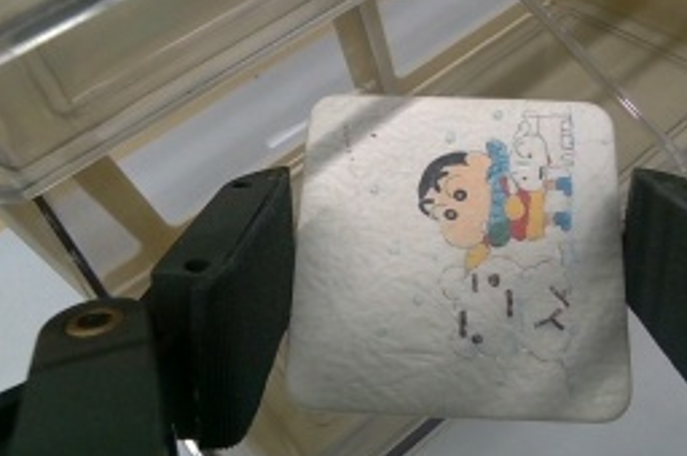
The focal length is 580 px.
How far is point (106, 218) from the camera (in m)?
0.230
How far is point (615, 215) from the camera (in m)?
0.092
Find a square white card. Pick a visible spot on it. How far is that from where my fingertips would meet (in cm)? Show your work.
Where the fingertips would meet: at (468, 245), depth ≈ 11.4 cm
Square white card: at (460, 253), depth ≈ 9.0 cm
Forward = object depth − fingertip depth = 9.0 − 11.4 = -2.4 cm
Right of the fingertips ≈ -0.3 cm
Down from the fingertips ≈ 0.0 cm
Distance = √(forward² + right² + down²) = √((-2.4)² + (-0.3)² + 0.0²) = 2.4 cm
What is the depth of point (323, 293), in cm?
8.8
